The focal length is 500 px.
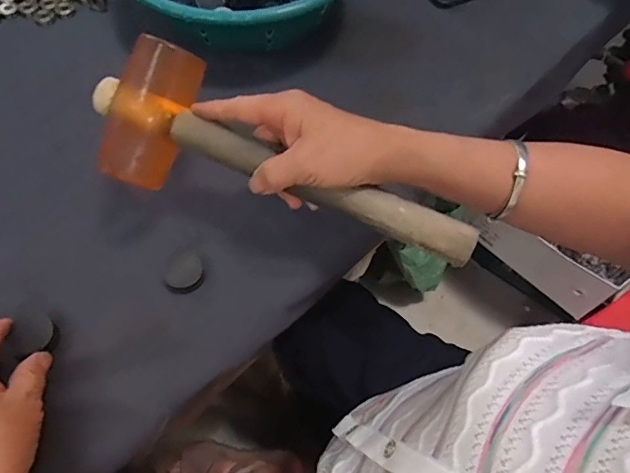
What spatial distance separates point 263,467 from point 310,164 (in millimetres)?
528

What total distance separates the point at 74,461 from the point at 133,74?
0.904ft

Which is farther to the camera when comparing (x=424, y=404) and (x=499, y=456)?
(x=424, y=404)

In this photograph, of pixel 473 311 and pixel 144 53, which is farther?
pixel 473 311

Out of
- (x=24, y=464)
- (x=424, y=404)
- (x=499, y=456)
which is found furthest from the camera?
(x=424, y=404)

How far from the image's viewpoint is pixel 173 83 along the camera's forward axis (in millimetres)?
373

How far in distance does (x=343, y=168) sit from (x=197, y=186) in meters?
0.18

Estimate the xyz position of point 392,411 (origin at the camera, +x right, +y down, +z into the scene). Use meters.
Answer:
(0.059, 0.134, 0.379)

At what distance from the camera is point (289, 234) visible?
0.43 metres

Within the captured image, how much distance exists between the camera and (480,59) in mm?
570

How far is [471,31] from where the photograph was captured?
1.930 feet

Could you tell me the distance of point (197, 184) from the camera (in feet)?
1.49

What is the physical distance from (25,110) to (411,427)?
48.5 centimetres

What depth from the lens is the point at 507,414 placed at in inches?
9.89

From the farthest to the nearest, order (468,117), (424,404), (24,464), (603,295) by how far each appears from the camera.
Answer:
(603,295) > (468,117) > (424,404) > (24,464)

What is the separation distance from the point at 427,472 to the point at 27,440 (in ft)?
0.80

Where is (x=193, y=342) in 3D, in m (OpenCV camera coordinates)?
(-0.097, 0.085, 0.396)

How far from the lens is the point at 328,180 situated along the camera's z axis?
332 millimetres

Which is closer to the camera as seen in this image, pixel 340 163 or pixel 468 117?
pixel 340 163

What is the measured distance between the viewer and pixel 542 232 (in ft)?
1.22

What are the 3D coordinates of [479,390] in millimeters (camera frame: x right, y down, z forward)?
(91, 85, 274)

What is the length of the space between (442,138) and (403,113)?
0.28m

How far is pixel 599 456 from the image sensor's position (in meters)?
0.20
